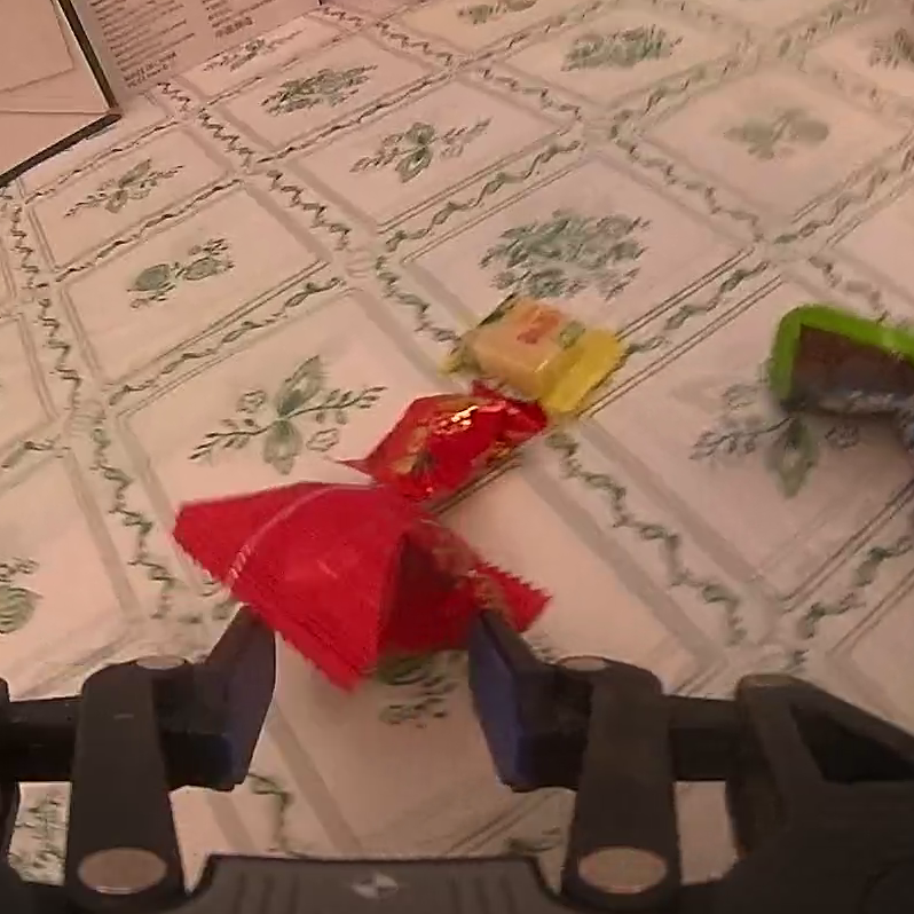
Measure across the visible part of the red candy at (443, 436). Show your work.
True size ~ 2.6 cm
Edges: (416, 399), (477, 481)
Size in pixels = sqrt((477 - 416)**2 + (481 - 399)**2) = 102 px
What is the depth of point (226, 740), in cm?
9.5
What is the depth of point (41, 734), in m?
0.087
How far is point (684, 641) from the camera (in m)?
0.166
